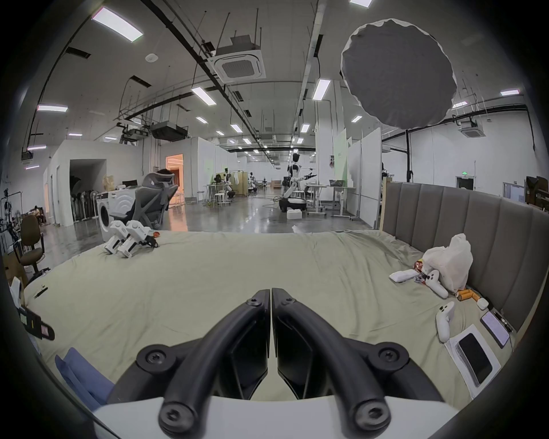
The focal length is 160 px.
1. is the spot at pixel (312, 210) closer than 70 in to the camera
No
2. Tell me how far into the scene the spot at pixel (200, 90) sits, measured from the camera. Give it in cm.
311.8 cm
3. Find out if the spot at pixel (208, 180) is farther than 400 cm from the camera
Yes
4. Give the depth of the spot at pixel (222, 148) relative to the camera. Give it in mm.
6813 mm
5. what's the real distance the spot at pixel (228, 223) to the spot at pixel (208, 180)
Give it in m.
4.221 m
